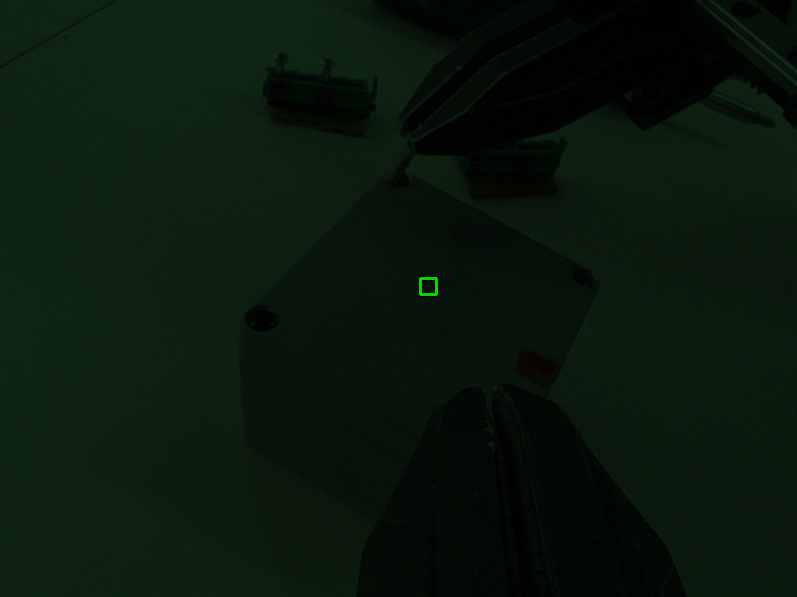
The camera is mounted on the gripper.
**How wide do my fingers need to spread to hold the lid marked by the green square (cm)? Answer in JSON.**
{"result_cm": 6.8}

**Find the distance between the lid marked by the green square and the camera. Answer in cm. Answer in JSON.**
{"result_cm": 16.3}

